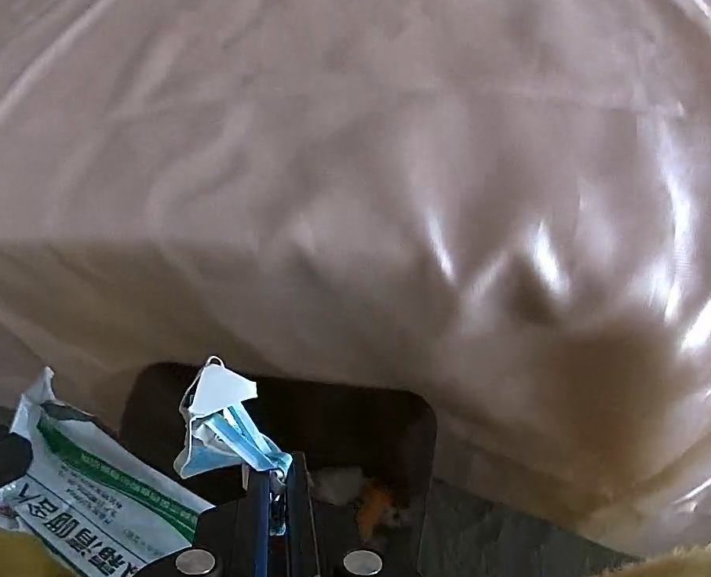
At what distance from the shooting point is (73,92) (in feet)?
0.680

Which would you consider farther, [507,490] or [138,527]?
[507,490]

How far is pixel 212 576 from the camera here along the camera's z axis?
0.218 ft

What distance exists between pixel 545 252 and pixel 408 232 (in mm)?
38

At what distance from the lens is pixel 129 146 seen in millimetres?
171

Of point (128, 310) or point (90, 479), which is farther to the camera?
point (128, 310)

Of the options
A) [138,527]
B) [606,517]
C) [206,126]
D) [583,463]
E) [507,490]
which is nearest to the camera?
[138,527]

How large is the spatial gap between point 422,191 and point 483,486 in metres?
0.245

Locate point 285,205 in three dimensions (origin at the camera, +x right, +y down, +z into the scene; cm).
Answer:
(-2.0, -2.5, 14.1)

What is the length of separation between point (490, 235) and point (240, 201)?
2.93 inches

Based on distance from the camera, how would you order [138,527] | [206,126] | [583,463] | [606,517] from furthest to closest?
[606,517]
[583,463]
[206,126]
[138,527]

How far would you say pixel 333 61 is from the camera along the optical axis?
18.3 cm

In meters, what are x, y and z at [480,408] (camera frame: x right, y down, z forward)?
(0.055, 0.049, 0.197)

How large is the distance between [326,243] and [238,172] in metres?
0.043

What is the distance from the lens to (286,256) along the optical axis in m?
0.137

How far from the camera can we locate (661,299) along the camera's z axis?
116 millimetres

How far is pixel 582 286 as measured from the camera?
0.121 meters

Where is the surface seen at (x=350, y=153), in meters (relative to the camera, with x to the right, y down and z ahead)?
(-0.001, -0.043, 0.150)

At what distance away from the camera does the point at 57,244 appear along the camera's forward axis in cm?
15.4

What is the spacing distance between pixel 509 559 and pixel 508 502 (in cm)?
14.7

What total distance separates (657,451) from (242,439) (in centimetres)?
17.8

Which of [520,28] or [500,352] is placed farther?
[520,28]

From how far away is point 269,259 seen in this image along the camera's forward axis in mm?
139
